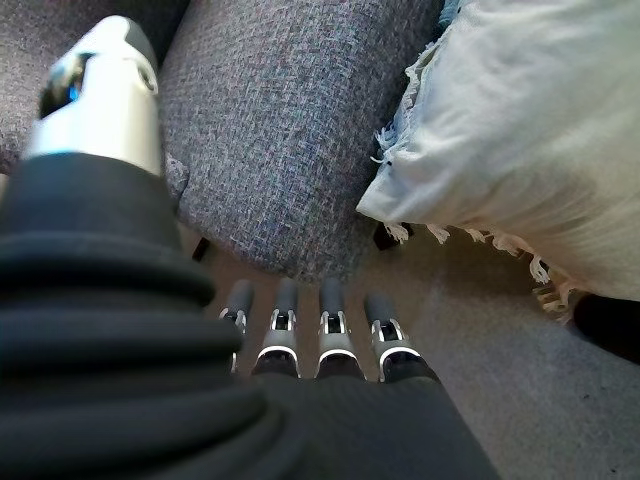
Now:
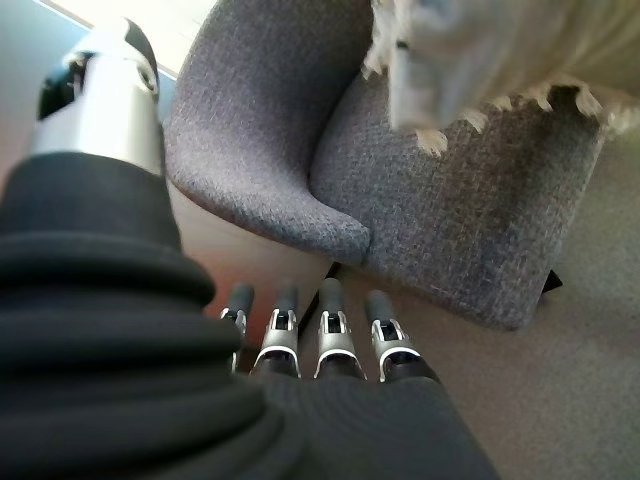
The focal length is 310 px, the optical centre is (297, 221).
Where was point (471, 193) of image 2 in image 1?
[281, 108]
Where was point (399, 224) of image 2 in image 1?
[211, 157]
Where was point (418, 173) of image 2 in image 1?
[234, 86]
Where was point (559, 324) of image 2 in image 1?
[407, 274]
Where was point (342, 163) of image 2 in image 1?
[173, 83]
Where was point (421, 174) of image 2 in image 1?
[237, 87]
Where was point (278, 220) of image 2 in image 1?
[3, 143]
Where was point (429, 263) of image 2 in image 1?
[231, 207]
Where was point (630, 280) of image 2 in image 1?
hidden
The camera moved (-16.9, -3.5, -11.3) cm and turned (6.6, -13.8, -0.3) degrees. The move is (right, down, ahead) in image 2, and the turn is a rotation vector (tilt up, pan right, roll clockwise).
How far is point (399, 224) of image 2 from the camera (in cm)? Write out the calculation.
Match in image 1: (211, 157)
Lens distortion: small
Corrected for the turn = (211, 157) rotated by (-6.6, 13.8, 0.3) degrees = (289, 195)
Disparity in x = 289 - 399 = -110 px
Pixels from centre = 289 - 297 = -8 px
Depth = (focal length · move right - pixels from centre · move ahead) / disparity = (310 · (-16.9) - (-8) · (-11.3)) / (-110) = (-5239 - 90.4) / (-110) = -5329.4 / (-110) = 48.4 cm
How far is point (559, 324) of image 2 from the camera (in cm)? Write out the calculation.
Match in image 1: (407, 274)
Lens distortion: too large to triangulate
Estimated depth ≈ 62.3 cm
